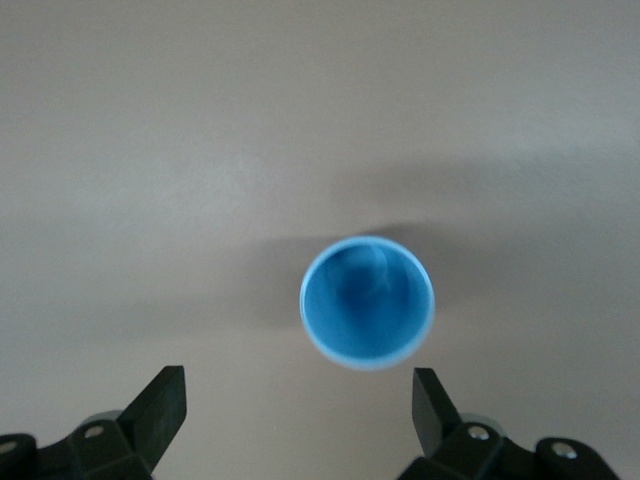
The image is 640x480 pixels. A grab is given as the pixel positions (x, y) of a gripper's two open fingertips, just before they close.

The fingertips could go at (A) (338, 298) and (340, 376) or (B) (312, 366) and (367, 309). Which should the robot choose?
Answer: B

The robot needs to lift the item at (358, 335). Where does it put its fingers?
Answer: [[371, 230], [425, 338]]

